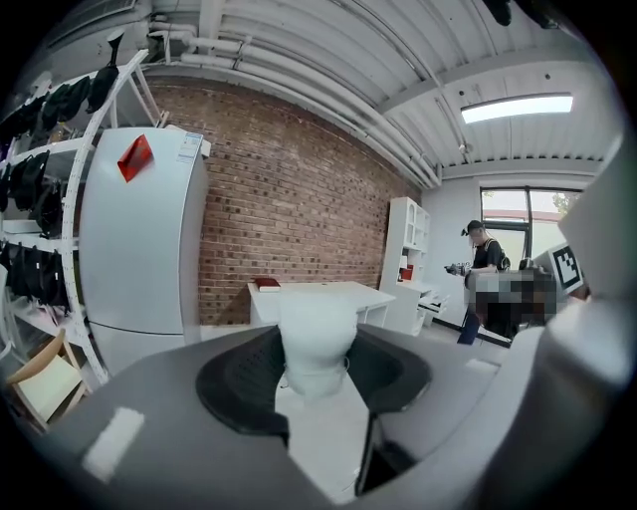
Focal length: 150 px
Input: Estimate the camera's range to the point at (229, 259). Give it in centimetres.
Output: 108.0 centimetres
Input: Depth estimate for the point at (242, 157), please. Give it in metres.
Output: 1.027 metres
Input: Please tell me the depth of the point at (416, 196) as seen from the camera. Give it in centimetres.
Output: 265.4 centimetres
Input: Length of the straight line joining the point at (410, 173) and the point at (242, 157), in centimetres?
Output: 266.1 centimetres
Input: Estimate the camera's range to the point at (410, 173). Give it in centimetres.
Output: 223.1 centimetres
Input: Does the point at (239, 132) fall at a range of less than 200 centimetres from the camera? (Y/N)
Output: Y
